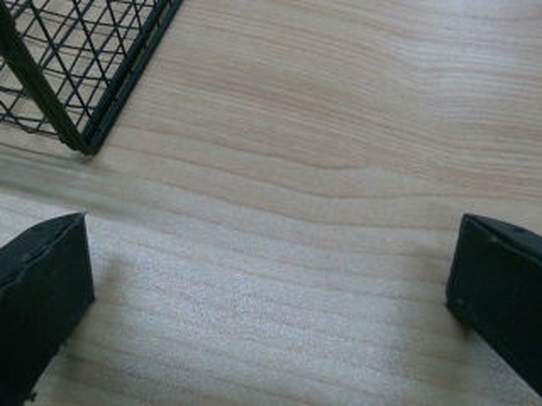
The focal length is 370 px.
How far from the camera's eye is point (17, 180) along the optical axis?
0.105 metres

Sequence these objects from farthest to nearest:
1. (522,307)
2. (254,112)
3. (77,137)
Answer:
1. (254,112)
2. (77,137)
3. (522,307)

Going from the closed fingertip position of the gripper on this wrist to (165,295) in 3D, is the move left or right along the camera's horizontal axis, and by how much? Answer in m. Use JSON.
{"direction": "left", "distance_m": 0.026}

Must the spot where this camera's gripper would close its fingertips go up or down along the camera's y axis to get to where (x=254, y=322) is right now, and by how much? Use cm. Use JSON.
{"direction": "down", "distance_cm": 2.2}

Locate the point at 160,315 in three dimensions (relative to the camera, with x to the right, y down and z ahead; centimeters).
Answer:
(-2.8, 2.9, 9.2)

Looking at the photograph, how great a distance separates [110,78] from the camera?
119 mm

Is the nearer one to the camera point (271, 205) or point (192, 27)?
point (271, 205)

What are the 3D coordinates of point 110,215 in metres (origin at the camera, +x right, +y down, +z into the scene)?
(-0.046, 0.004, 0.102)

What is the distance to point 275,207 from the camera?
0.352 ft

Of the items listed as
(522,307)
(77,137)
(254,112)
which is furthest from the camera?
(254,112)

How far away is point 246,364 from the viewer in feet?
0.290

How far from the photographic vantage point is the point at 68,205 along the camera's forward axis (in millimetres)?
103

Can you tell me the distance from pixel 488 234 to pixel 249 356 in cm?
5.9

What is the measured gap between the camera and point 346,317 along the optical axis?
95 mm

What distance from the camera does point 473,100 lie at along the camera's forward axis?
0.130m

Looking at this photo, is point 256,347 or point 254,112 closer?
point 256,347

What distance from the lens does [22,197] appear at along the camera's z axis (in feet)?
0.337

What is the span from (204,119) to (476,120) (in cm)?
8.9

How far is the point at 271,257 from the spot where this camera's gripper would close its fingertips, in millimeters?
14

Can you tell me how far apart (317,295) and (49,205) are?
8.1cm

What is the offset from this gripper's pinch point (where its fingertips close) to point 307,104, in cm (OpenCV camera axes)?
(1.4, -4.2, 1.2)

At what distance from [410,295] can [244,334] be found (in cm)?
4.4

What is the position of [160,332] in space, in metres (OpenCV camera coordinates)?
(-0.028, 0.033, 0.090)

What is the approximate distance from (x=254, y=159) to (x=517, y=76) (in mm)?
99

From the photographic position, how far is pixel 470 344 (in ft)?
0.312

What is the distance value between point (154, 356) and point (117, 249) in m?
0.030
